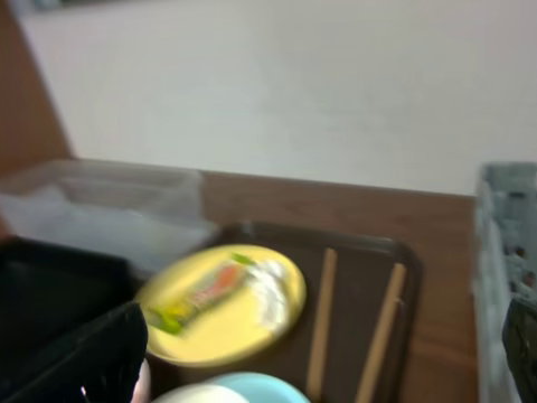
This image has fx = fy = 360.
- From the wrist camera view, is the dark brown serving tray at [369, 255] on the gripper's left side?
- no
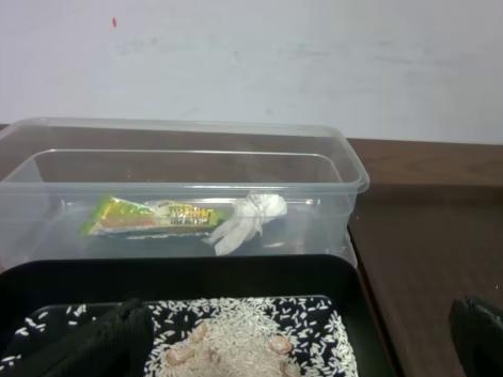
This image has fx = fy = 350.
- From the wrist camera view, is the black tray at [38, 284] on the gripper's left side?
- yes
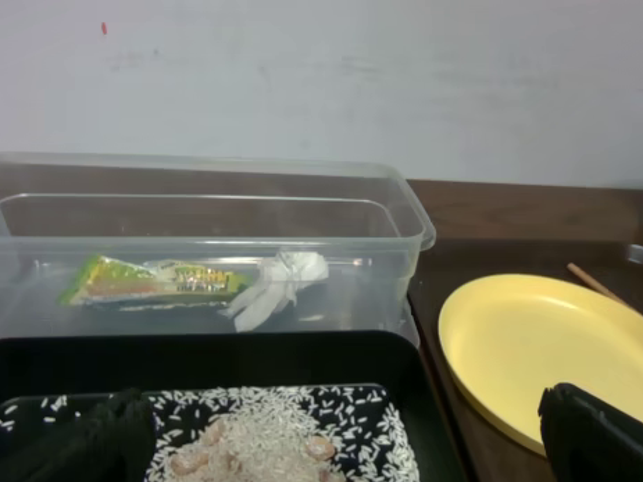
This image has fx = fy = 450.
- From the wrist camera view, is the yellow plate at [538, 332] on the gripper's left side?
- no
